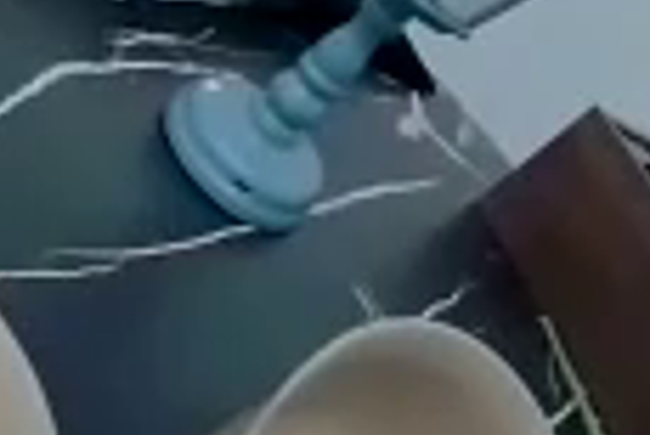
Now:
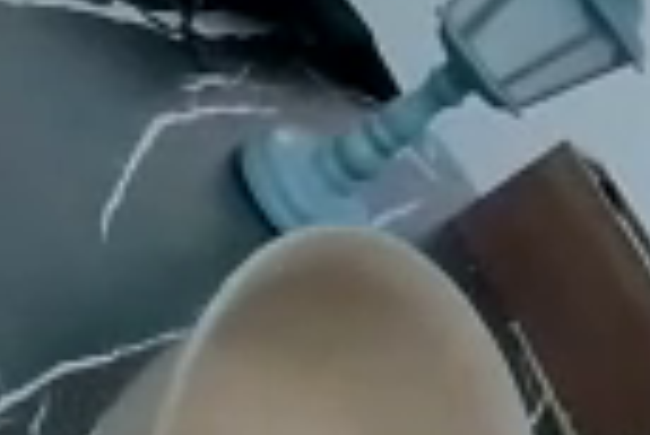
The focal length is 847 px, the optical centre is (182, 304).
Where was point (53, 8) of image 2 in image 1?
out of view
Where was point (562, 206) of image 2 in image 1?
[594, 182]
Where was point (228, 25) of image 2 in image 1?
out of view
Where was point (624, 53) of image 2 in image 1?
out of view
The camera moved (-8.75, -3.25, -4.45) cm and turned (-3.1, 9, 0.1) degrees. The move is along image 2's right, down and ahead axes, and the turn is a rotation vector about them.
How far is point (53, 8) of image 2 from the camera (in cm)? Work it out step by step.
Match in image 1: out of view, so can't triangulate
Depth by eye ≈ 34.3 cm
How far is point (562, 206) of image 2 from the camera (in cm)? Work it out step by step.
Match in image 1: (594, 182)
Lens distortion: too large to triangulate
Depth by eye ≈ 52.7 cm
